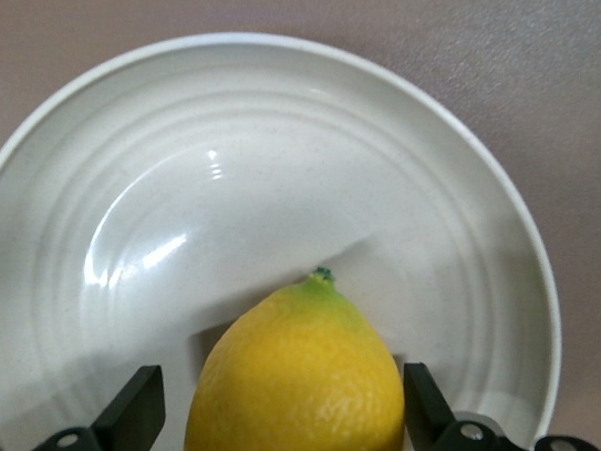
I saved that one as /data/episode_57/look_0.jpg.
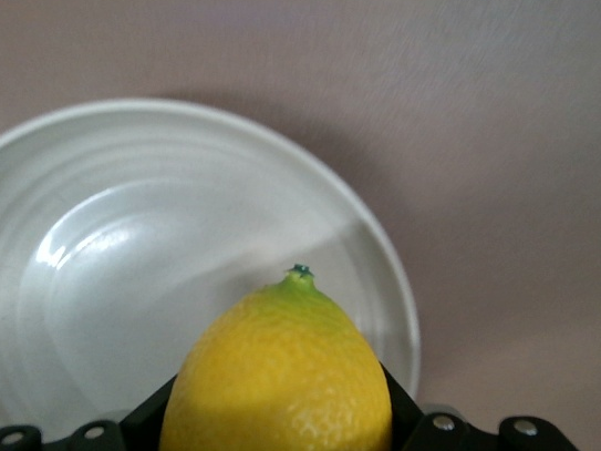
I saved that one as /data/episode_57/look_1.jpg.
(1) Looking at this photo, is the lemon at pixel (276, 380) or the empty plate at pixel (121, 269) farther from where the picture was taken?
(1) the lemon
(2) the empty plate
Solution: (2) the empty plate
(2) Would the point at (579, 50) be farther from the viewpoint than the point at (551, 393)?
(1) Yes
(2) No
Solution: (2) No
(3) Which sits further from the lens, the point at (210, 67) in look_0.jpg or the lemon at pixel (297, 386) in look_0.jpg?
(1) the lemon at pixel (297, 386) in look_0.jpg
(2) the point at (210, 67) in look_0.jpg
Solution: (2) the point at (210, 67) in look_0.jpg
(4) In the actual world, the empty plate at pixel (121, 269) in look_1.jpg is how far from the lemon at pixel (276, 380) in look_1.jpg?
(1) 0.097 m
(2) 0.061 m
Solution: (1) 0.097 m
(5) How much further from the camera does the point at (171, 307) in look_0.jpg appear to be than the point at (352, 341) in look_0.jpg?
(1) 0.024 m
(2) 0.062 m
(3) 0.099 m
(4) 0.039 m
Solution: (4) 0.039 m
